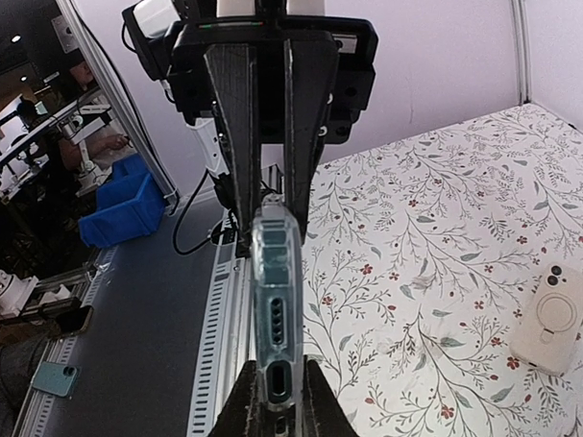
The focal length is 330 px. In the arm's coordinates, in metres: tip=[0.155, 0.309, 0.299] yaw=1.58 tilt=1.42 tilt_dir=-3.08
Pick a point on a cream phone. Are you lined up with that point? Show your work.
Cream phone: pixel (546, 336)
Going straight down, the gripper lands: below the picture
Gap right in the picture: about 0.230 m
Gap up in the picture: about 0.087 m
Picture right, in the arm's axes = (cos(yaw), sin(yaw)) = (cos(1.58), sin(1.58)) = (-0.009, 1.000)
Picture up, in the arm's axes = (-sin(yaw), cos(yaw)) = (-1.000, -0.009)
Move = gap right * picture right + gap up * picture up = 0.230 * (-0.009, 1.000) + 0.087 * (-1.000, -0.009) = (-0.089, 0.229) m
Goal = tip + move = (0.155, 0.309) + (-0.089, 0.229) = (0.066, 0.538) m
Distance to move = sqrt((-0.089)^2 + 0.229^2) = 0.246 m
Lined up (within 0.02 m)? 0.246 >= 0.02, so no
